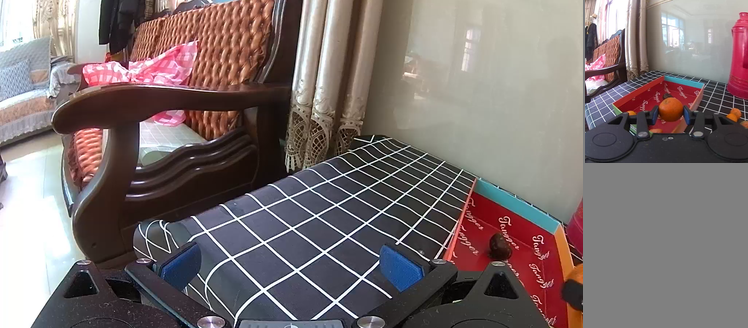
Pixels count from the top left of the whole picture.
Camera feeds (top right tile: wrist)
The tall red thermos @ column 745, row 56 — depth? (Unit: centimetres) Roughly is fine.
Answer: About 22 cm from the camera.
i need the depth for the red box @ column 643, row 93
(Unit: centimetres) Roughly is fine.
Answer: That's 29 cm.
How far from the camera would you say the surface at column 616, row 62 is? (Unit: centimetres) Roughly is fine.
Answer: Approximately 74 cm.
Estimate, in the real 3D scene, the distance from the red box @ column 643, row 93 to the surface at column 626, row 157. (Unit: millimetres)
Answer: Just about 263 mm.
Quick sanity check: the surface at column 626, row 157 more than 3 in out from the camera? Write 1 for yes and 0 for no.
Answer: 0
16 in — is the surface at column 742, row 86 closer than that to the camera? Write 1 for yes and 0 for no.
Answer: 1
